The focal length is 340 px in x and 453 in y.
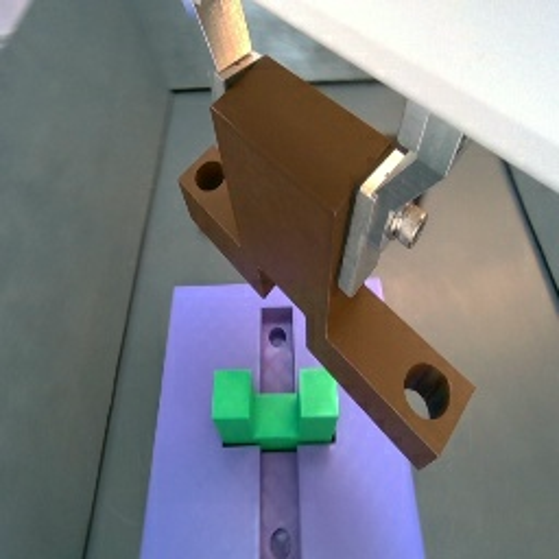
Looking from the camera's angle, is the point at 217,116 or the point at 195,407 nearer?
the point at 217,116

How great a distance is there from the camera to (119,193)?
0.47 metres

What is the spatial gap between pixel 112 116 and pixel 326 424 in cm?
44.3

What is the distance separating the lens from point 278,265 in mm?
175

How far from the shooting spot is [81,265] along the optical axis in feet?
1.31

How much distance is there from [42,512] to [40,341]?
0.394 feet

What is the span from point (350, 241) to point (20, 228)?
0.38 metres

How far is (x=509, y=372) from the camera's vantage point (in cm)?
38.2

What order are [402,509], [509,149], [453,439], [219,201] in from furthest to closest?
[453,439] > [402,509] > [219,201] > [509,149]

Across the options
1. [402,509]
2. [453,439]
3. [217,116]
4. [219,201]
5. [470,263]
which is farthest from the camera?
[470,263]

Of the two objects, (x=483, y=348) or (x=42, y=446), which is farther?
(x=483, y=348)

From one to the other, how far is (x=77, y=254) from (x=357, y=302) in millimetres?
349

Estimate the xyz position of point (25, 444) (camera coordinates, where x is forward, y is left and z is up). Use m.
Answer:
(0.311, 0.228, -0.112)

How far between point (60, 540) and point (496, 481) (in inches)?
16.53

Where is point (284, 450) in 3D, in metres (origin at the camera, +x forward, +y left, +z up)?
(0.329, -0.012, -0.122)

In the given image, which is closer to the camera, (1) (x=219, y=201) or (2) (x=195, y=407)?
(1) (x=219, y=201)

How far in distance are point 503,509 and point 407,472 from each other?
0.386 feet

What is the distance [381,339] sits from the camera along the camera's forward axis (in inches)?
7.00

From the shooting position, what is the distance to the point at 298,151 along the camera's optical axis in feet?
0.42

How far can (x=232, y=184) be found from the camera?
166 millimetres

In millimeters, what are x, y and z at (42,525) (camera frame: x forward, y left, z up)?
(304, 207, -164)

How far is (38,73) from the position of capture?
425mm

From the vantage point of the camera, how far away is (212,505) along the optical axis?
0.953 ft
